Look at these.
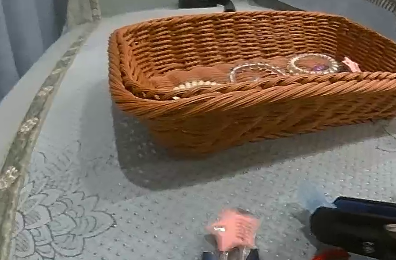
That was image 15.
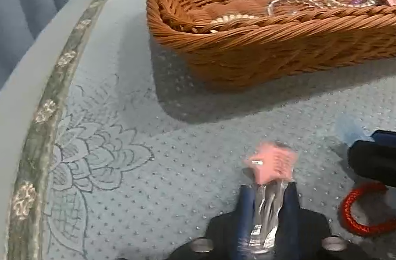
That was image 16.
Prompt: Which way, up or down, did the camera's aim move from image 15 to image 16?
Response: down

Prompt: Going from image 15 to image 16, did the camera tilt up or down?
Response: down

